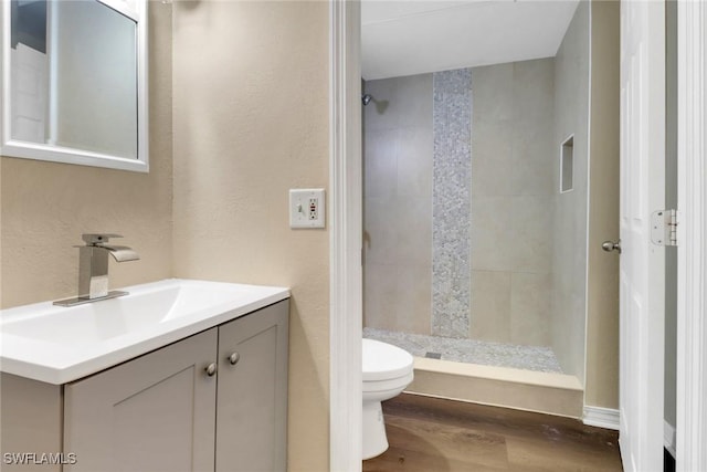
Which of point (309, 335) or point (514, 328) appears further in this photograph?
point (514, 328)

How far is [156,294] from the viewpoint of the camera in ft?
3.75

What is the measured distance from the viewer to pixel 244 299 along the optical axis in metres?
1.03

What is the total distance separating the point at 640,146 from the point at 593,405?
4.63ft

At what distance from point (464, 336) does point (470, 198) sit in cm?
113

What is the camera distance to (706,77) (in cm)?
84

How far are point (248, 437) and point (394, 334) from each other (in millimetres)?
2368

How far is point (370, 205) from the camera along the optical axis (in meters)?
3.35

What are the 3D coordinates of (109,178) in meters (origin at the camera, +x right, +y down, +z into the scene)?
(-0.74, -0.17, 1.15)

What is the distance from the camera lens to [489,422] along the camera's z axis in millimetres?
1937

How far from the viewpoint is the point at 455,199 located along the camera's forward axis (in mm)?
3090

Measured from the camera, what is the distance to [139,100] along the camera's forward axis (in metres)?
1.23

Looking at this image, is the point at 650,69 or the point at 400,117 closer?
the point at 650,69

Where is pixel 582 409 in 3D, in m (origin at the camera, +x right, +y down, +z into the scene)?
(1.19, 0.90, 1.96)

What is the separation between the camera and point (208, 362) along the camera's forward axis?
0.86m

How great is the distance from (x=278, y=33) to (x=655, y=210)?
1.22 meters

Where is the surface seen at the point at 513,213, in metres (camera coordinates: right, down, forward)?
(1.24, -0.17, 2.93)

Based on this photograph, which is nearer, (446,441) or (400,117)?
(446,441)

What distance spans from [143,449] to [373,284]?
8.98ft

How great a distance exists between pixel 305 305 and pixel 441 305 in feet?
7.21

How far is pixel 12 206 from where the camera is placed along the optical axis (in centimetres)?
91

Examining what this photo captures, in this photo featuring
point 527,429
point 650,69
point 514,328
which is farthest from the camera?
point 514,328

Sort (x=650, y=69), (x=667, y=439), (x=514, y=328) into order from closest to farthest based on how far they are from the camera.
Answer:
1. (x=650, y=69)
2. (x=667, y=439)
3. (x=514, y=328)
